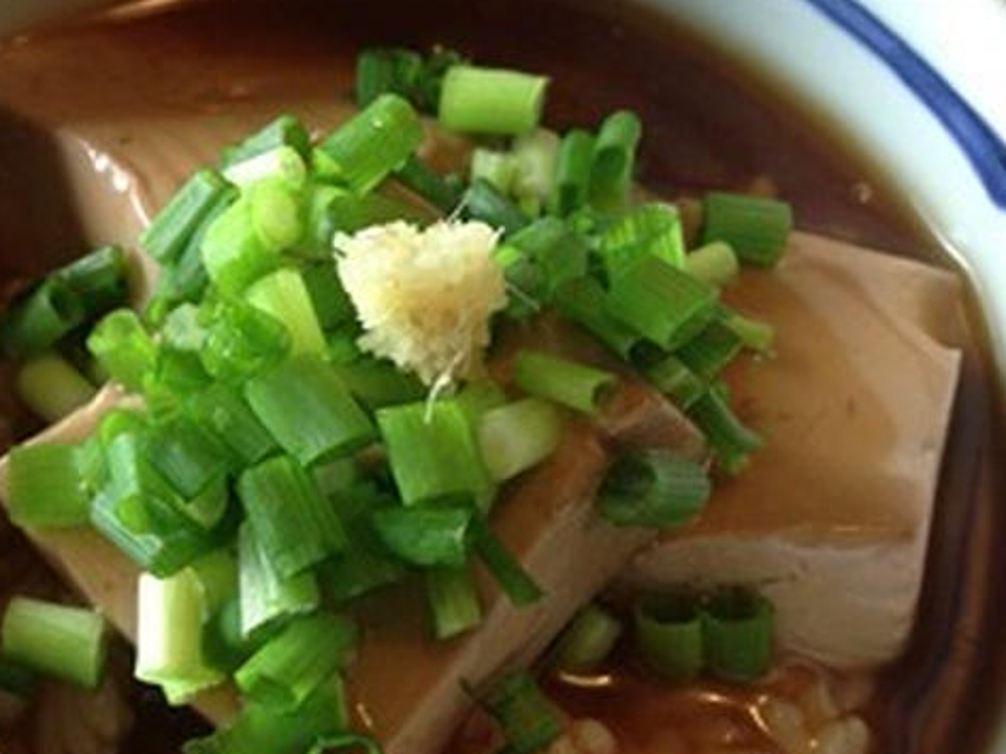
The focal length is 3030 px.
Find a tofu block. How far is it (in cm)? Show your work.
Position in the image: (397, 618)
Endpoints: (128, 637), (646, 542)
Apparent size = sqrt((646 - 128)^2 + (637 - 542)^2) = 527 px
True size: about 4.6 cm
Depth = focal length * true size / apparent size = 3030 * 4.6 / 527 = 26.4 cm
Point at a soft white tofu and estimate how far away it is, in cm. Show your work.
Position in the image: (834, 452)
Endpoints: (791, 648), (877, 252)
Apparent size = sqrt((877 - 791)^2 + (648 - 252)^2) = 405 px
True size: about 3.8 cm
Depth = focal length * true size / apparent size = 3030 * 3.8 / 405 = 28.4 cm
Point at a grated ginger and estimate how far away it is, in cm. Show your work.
Position in the image: (423, 294)
Endpoints: (363, 231), (480, 358)
Apparent size = sqrt((480 - 363)^2 + (358 - 231)^2) = 173 px
True size: about 1.4 cm
Depth = focal length * true size / apparent size = 3030 * 1.4 / 173 = 24.5 cm
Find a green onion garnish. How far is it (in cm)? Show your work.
Position in the image: (173, 635)
Endpoints: (167, 578), (180, 703)
Apparent size = sqrt((180 - 167)^2 + (703 - 578)^2) = 126 px
True size: about 1.1 cm
Depth = focal length * true size / apparent size = 3030 * 1.1 / 126 = 26.5 cm
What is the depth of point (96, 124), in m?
0.295
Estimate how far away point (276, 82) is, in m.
0.307
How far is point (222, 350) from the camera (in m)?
0.256
